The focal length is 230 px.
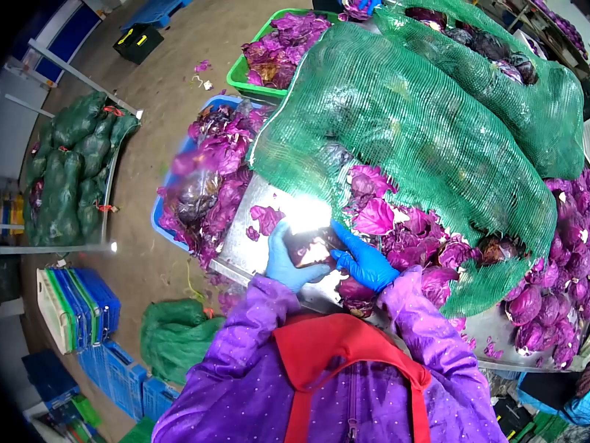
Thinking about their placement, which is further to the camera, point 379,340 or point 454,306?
point 454,306

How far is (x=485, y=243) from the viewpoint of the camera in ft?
1.330

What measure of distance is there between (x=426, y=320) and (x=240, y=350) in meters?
0.308

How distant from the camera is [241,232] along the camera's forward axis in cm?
53.2

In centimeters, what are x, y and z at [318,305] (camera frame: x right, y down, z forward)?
(5.4, 19.8, 50.8)

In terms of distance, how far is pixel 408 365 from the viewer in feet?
0.766

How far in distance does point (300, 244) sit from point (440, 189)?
0.339 meters

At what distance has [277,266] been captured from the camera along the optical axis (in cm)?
40.5

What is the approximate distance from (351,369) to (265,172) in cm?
41.2

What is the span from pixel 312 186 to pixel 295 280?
0.689ft

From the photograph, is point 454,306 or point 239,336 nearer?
point 239,336

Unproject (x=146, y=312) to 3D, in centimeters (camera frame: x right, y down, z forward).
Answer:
(-100.0, 59.2, 118.5)

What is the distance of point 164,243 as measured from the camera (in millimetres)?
1291

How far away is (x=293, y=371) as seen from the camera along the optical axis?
0.212 metres

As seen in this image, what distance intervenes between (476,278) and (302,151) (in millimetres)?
500

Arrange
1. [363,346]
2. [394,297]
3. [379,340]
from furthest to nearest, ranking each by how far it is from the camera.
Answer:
[394,297]
[379,340]
[363,346]

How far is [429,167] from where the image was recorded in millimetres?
416

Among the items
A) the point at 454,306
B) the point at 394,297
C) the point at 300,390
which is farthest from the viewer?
the point at 454,306

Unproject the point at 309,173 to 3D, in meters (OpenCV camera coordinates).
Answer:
(0.032, -0.103, 0.486)

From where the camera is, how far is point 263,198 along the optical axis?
0.530 m

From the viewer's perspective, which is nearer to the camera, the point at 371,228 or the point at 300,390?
the point at 300,390

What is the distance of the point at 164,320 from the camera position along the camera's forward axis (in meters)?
1.202

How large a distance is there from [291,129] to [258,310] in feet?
1.136
